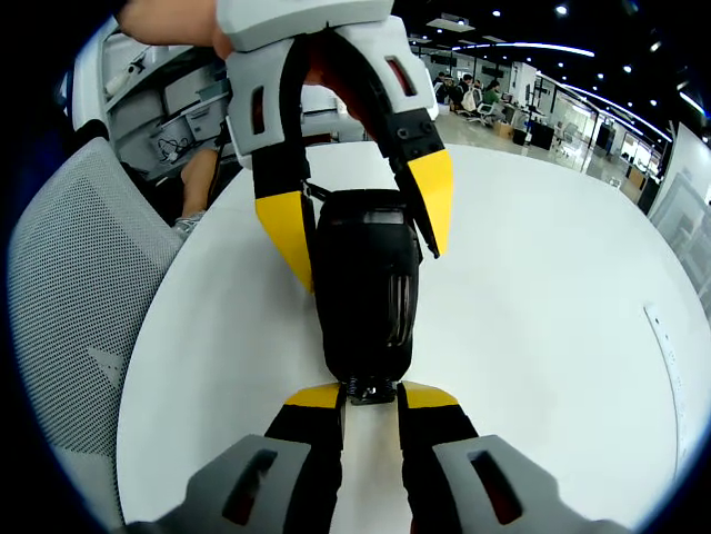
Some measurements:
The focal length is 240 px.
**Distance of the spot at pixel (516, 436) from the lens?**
roughly 9.3 cm

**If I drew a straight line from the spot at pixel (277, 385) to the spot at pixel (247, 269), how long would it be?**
roughly 10.9 cm

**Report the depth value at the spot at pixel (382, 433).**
roughly 10.6 cm

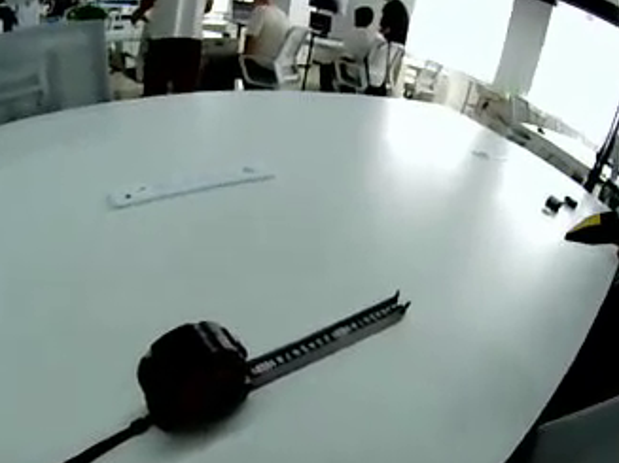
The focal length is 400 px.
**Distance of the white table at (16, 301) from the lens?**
roughly 35.2 cm

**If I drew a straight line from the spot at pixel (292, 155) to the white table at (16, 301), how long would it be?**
roughly 59.9 cm

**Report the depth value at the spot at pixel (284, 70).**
roughly 372.7 cm

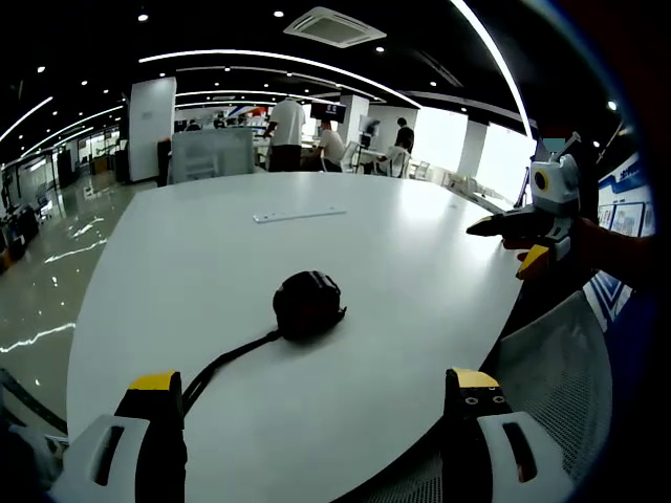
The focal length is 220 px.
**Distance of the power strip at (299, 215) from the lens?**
roughly 63.4 cm

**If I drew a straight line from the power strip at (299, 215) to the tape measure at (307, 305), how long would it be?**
roughly 42.2 cm

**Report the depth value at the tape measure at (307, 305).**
roughly 26.2 cm

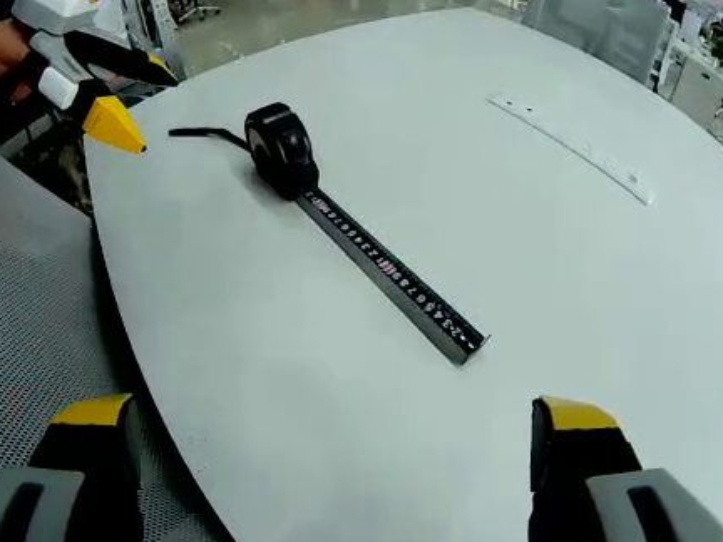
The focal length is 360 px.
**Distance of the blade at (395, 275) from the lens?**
roughly 29.1 cm

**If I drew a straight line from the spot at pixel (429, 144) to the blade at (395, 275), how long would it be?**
roughly 21.1 cm

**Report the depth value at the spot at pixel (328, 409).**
roughly 24.2 cm

